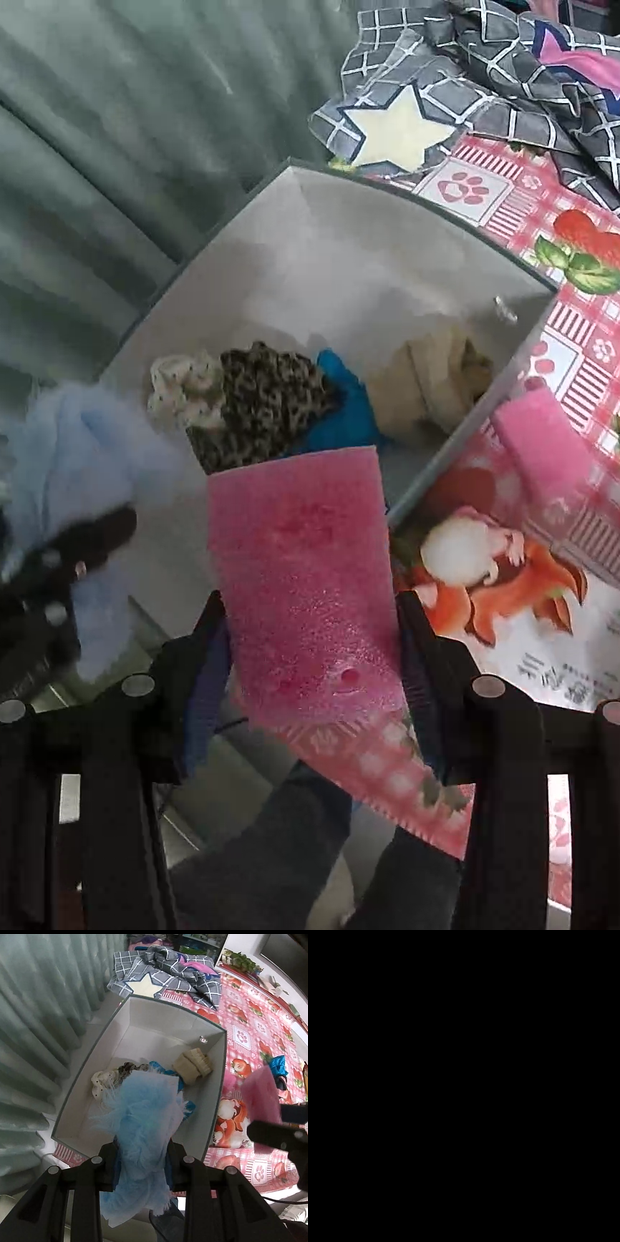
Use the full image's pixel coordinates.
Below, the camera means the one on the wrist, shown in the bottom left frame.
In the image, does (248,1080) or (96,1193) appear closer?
(96,1193)

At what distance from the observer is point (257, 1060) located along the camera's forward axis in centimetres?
36.3

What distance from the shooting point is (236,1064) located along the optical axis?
0.341 m

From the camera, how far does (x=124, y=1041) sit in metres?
0.310

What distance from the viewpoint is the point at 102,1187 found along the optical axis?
0.060 metres

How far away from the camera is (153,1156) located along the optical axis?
8.5cm

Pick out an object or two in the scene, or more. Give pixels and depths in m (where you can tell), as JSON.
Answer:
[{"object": "pink sponge", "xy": [261, 1095], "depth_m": 0.087}, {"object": "star", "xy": [144, 986], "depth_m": 0.345}, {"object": "light blue fluffy cloth", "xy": [143, 1114], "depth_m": 0.088}, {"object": "white open box", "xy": [138, 1012], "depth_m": 0.281}, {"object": "grey-green curtain", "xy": [15, 1041]}]

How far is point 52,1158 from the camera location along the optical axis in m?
0.652

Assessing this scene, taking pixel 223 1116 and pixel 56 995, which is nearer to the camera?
pixel 223 1116

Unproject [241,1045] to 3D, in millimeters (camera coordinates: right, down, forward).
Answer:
(261, -128, 366)

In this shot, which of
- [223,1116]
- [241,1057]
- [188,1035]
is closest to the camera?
[223,1116]

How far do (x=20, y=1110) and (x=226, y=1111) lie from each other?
79.7cm

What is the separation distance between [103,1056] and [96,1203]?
23.5 centimetres

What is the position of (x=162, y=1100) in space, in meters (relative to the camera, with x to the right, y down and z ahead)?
(0.005, 0.008, 0.090)

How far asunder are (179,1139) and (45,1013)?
29.24 inches

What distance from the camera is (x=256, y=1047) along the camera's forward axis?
0.377 m

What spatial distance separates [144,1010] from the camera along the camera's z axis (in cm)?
27.2

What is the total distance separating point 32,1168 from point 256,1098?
108.1 centimetres
